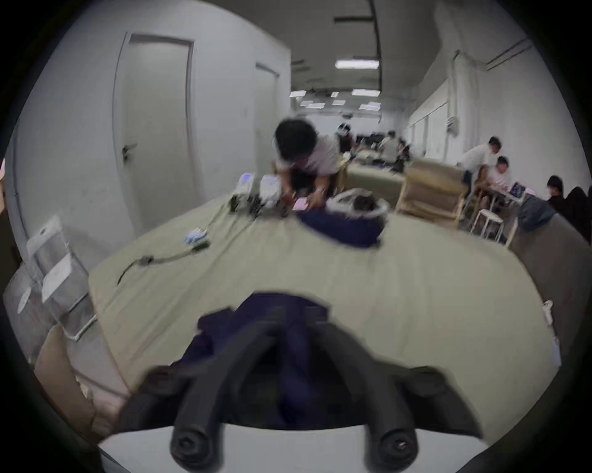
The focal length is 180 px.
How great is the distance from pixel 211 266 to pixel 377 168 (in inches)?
100.37

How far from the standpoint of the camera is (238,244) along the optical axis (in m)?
0.602

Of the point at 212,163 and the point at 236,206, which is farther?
the point at 212,163

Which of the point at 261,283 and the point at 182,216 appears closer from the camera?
the point at 261,283

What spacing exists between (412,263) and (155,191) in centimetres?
202.7

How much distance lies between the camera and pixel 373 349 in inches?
10.84

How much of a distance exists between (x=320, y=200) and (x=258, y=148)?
2.221 m

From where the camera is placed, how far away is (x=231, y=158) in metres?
2.111

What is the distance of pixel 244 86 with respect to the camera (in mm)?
1817

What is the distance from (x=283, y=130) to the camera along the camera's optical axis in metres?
0.715

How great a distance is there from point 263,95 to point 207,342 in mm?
3204

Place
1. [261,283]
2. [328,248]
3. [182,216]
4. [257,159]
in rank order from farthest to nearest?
1. [257,159]
2. [182,216]
3. [328,248]
4. [261,283]

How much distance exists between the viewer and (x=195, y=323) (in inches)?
12.62

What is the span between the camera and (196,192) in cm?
178.5

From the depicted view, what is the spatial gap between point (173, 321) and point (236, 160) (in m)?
2.344

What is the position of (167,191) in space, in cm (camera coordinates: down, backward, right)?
(-47.1, -144.8, -132.1)

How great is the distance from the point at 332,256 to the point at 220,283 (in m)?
0.341

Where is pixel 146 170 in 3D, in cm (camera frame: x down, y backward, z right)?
(-63.0, -117.8, -140.4)

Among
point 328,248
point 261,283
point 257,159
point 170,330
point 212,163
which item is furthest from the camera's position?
point 257,159

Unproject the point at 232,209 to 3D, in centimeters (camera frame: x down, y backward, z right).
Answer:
(-14.5, -87.2, -33.5)

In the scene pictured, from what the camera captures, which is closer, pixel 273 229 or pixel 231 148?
pixel 273 229

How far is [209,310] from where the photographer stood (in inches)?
14.08

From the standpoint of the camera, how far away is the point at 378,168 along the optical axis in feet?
7.465
